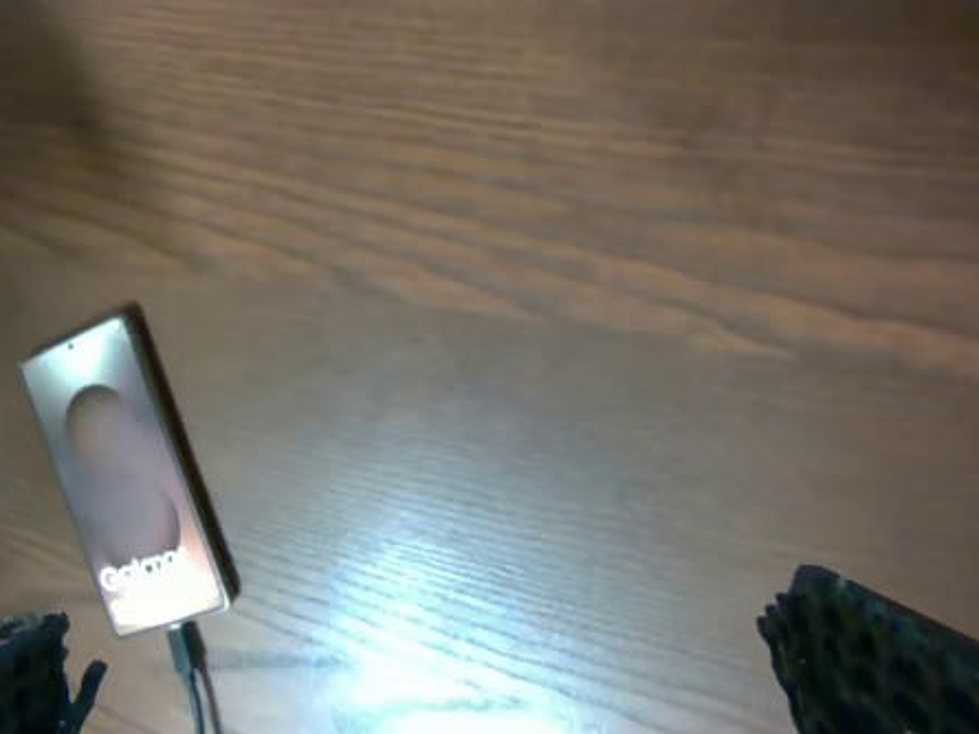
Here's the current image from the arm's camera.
What's the biggest dimension of the phone? Use inches. A rough figure will do. Don't use digits.
Six inches
what depth is the phone at
Use inches. A rough figure will do. Don't use digits.
Fifteen inches
